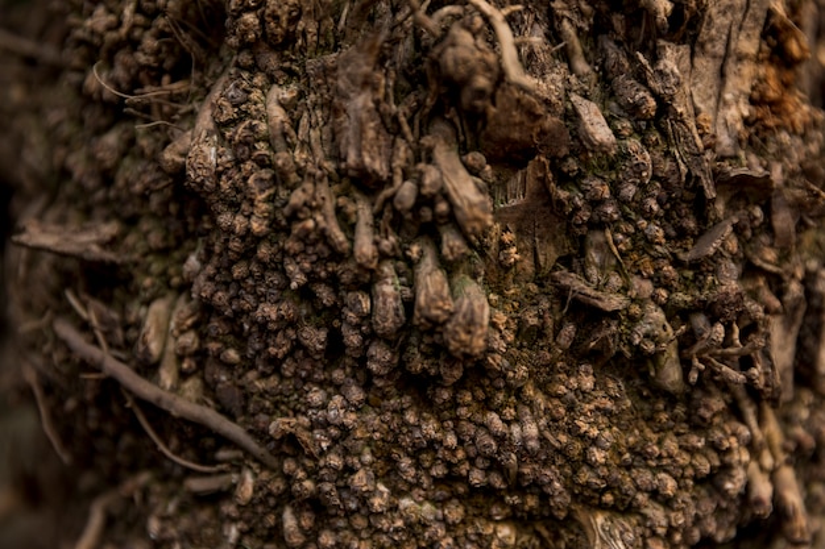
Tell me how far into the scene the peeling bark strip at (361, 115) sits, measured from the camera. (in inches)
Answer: around 17.8 inches
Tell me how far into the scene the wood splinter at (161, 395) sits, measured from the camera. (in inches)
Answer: around 19.7 inches
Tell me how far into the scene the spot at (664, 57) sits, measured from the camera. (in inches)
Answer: around 18.8 inches
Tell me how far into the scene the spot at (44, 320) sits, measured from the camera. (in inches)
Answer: around 22.0 inches
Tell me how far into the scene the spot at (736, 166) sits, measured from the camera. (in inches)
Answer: around 19.1 inches
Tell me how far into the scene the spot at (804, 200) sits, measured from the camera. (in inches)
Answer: around 19.9 inches
